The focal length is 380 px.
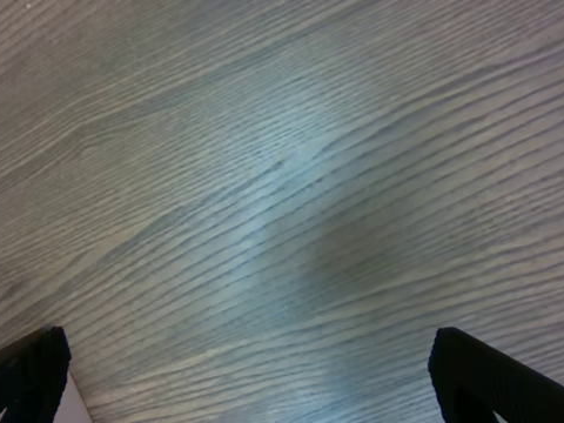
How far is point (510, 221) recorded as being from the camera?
0.959ft

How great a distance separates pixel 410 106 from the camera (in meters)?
0.29

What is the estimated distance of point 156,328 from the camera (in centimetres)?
31.9

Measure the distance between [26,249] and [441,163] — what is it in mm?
360

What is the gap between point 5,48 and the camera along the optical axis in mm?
320

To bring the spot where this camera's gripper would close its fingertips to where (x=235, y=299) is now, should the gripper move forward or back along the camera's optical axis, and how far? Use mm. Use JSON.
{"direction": "forward", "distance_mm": 217}

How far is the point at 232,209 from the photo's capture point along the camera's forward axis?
309 millimetres

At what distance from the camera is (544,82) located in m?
0.29

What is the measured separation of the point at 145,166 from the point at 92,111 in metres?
0.07

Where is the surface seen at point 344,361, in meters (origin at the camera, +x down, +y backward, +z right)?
(0.118, -0.307, 0.049)

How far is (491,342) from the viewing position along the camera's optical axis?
297 millimetres

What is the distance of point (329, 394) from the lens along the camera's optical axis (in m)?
0.31

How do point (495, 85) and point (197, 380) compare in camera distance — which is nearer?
point (495, 85)

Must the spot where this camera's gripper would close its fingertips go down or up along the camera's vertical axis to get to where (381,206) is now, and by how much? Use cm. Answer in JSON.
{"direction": "up", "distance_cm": 3.9}

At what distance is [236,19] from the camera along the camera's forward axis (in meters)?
0.30

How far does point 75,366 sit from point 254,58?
1.019 ft

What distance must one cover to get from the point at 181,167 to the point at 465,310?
0.808ft

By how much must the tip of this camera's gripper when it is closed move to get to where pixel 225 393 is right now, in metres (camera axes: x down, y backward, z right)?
(0.118, -0.221, -0.038)

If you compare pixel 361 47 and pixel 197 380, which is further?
pixel 197 380

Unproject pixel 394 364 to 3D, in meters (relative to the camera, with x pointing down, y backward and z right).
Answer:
(0.118, -0.303, 0.086)

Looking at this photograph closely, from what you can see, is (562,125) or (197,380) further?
(197,380)

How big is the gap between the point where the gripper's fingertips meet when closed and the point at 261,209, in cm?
21.6

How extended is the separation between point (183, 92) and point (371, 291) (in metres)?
0.22

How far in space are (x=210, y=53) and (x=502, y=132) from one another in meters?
0.23

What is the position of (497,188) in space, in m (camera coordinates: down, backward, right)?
(-0.017, -0.292, 0.155)
